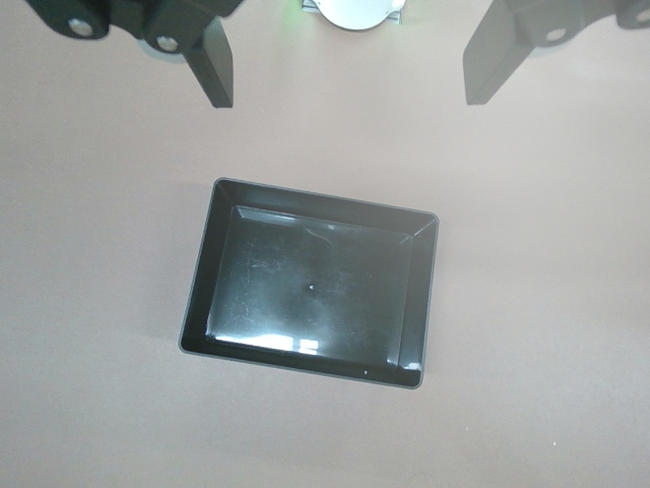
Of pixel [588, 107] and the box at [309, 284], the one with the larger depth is pixel [588, 107].
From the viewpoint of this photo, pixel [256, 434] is 58 cm away.
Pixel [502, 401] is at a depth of 61 cm.
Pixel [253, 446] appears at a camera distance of 57 cm.
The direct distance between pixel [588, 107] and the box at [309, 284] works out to 61 cm.
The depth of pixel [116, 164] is 64 cm.
